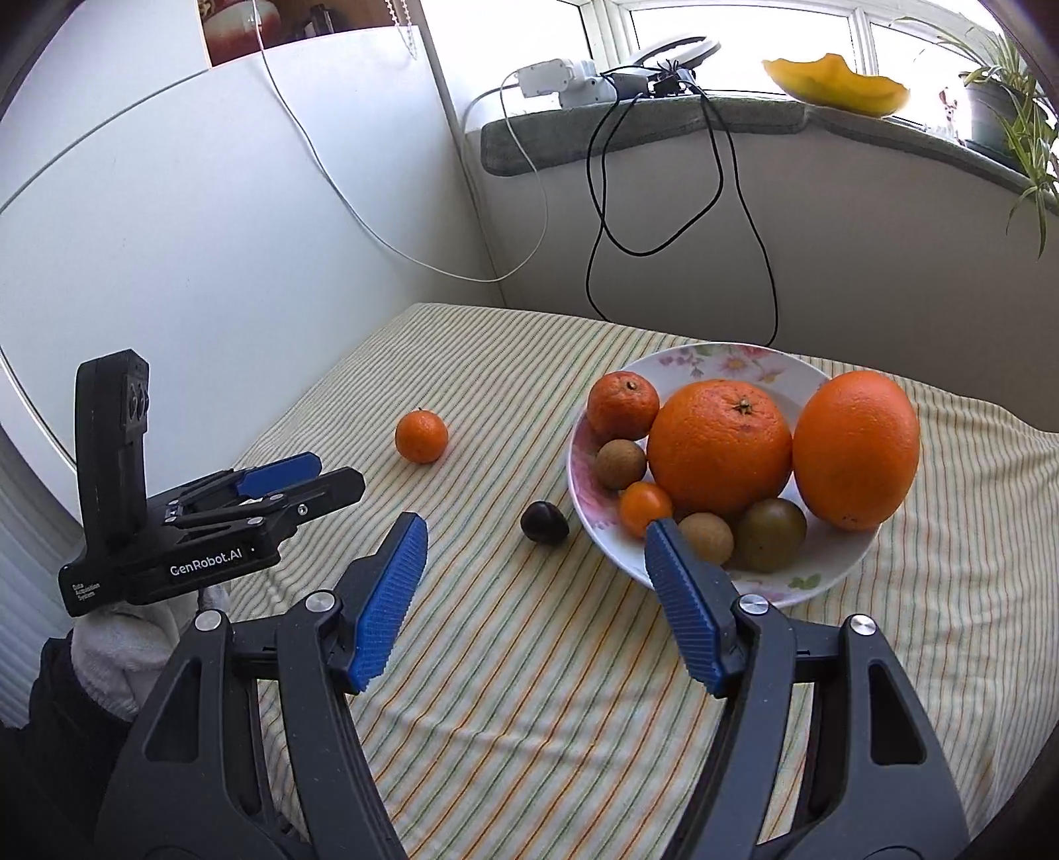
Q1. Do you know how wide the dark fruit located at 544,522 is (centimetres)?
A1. Approximately 2.5 centimetres

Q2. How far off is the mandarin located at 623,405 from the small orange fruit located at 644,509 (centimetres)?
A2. Approximately 5.4 centimetres

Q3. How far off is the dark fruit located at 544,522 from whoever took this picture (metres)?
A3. Approximately 0.199 metres

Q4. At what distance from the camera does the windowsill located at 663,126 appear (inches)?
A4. Approximately 13.2 inches

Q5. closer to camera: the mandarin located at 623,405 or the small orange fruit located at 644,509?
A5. The small orange fruit

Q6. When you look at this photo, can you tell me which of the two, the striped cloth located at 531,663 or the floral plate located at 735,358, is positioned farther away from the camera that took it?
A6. The floral plate

